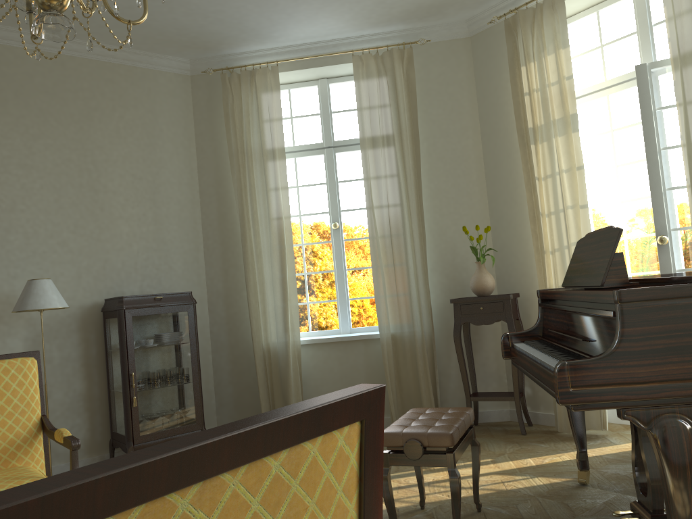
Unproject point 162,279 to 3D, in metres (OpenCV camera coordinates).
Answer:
(-1.67, 0.18, 5.44)

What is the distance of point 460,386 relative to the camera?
5.36 meters

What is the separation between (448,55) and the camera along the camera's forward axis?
218 inches

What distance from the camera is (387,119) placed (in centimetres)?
537

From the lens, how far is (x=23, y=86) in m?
4.89

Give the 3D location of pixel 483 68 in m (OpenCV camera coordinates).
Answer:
(1.24, -1.72, 5.41)

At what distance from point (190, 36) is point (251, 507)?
5217 millimetres

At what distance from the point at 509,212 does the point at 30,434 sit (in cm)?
397

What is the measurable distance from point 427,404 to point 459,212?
1.73 metres

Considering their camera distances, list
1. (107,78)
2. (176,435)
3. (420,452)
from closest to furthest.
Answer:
(420,452)
(176,435)
(107,78)

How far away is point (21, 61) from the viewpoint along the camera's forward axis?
4.90 m

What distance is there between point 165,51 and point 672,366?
4932mm

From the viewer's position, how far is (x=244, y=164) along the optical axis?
5556 mm

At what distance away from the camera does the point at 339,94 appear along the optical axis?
596 centimetres

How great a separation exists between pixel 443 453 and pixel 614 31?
12.4 feet

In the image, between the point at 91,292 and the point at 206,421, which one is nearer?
the point at 91,292

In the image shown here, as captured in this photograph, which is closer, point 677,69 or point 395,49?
point 677,69

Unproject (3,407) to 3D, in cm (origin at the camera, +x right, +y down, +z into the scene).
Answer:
(-167, 72, 291)

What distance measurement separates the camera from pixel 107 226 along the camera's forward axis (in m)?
5.19

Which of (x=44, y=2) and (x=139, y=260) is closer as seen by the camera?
(x=44, y=2)

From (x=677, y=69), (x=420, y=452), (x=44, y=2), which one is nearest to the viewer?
(x=44, y=2)

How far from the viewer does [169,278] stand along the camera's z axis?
5485 mm

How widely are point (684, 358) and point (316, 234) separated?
4099 millimetres
